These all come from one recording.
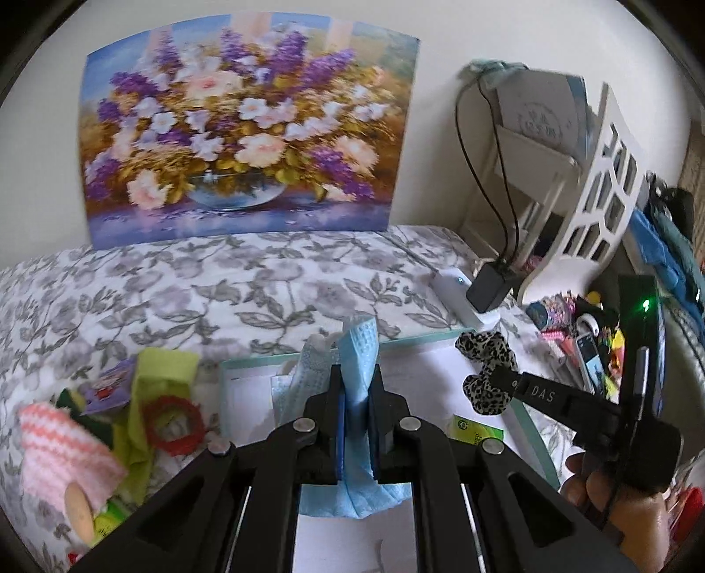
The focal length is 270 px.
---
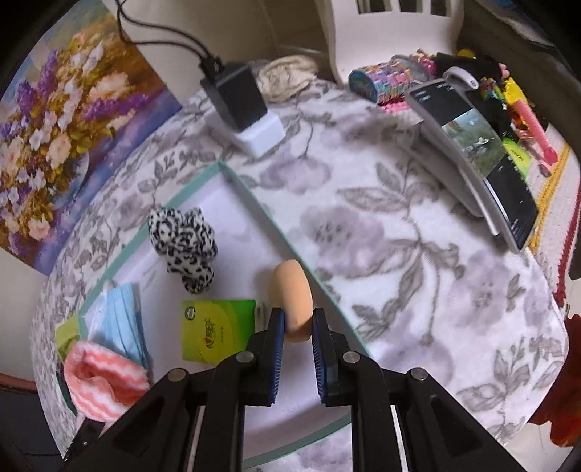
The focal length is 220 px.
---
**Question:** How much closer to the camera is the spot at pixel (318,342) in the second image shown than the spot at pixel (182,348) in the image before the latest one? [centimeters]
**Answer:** 16.5 cm

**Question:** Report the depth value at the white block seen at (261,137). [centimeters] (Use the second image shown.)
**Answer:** around 20.5 cm

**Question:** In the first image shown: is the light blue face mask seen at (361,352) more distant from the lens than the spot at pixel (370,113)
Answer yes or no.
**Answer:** no

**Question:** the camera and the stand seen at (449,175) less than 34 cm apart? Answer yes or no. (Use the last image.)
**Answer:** yes

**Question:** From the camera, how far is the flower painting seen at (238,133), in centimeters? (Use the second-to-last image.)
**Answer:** around 33.4 cm

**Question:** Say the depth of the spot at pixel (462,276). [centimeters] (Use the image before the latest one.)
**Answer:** around 40.4 cm

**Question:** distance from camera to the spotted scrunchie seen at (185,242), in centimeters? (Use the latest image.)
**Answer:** around 15.1 cm

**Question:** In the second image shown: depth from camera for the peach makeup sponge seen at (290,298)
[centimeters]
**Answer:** around 12.1 cm

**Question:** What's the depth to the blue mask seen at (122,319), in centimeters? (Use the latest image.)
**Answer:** around 15.9 cm

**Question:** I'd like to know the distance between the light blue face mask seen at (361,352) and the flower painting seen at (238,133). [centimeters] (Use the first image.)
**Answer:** around 40.7 cm

